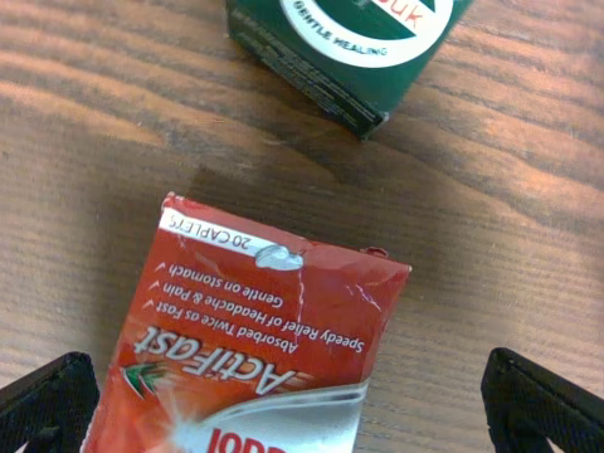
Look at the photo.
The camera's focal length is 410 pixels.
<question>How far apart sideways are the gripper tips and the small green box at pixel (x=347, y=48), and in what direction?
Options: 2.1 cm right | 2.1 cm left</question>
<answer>2.1 cm right</answer>
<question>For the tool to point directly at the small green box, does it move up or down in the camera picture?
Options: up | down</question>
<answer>up</answer>
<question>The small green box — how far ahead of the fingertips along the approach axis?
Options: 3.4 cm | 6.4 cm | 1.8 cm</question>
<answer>6.4 cm</answer>
